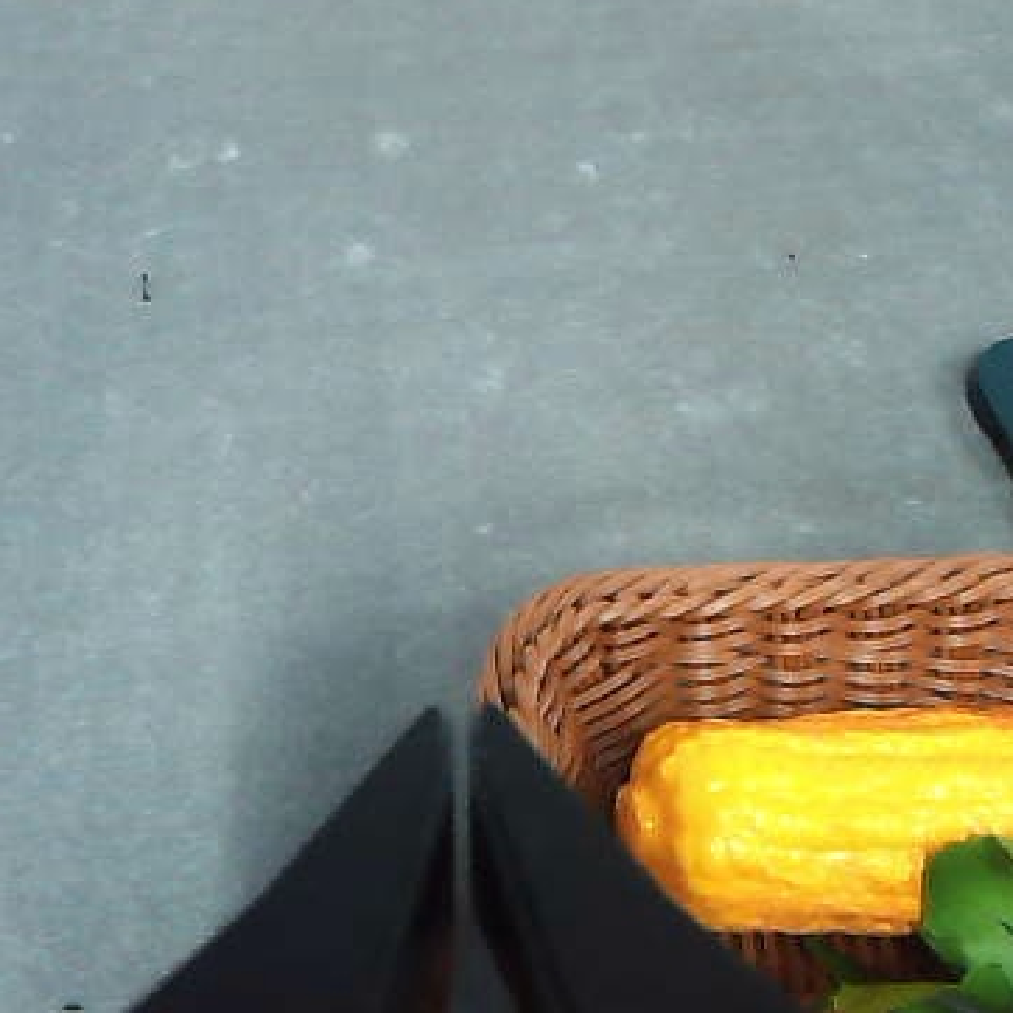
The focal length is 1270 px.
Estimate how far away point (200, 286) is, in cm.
46.5
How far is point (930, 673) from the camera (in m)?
0.310
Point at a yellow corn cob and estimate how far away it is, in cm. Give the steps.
Location: (807, 824)
Edge pixels: (919, 709), (919, 916)
Apparent size = 916 - 709 = 207 px
Actual size ≈ 4.4 cm
Depth = focal length × actual size / apparent size = 1270 × 4.4 / 207 = 27.0 cm
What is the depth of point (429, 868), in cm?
9.5
